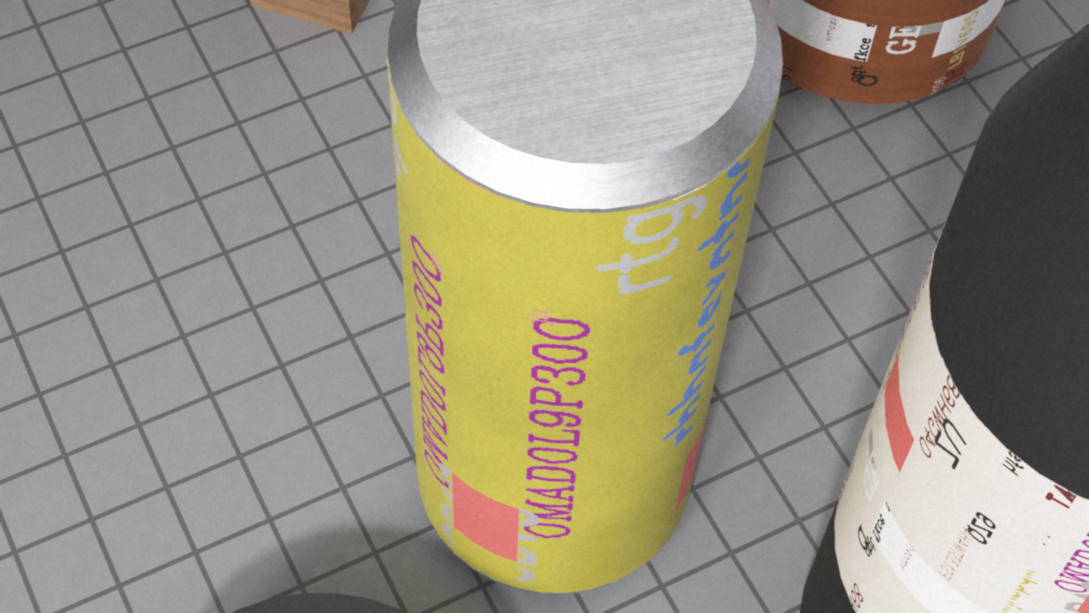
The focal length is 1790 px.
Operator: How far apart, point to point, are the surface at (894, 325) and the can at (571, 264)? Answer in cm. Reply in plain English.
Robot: About 15.1 centimetres apart.
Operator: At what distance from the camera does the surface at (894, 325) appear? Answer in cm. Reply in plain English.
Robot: Its depth is about 37.1 centimetres.
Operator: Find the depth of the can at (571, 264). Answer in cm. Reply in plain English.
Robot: The depth is 23.6 centimetres.
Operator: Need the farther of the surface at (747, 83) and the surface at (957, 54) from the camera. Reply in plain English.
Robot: The surface at (957, 54) sits farther back.
